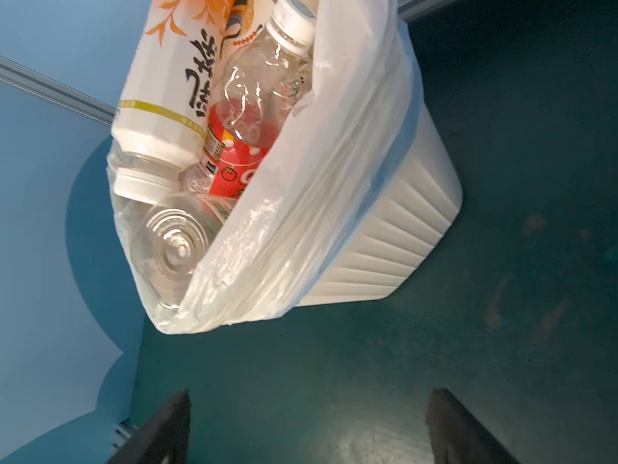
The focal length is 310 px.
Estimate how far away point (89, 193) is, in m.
0.767
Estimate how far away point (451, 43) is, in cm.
41.7
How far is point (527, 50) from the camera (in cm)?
35.9
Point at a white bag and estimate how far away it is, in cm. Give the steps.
Location: (306, 200)
Endpoints: (188, 332), (396, 8)
Size in pixels = √((396 - 188)² + (332 - 8)²) = 385 px
Actual size ≈ 19.3 cm
Depth = focal length × actual size / size in pixels = 310 × 19.3 / 385 = 15.5 cm
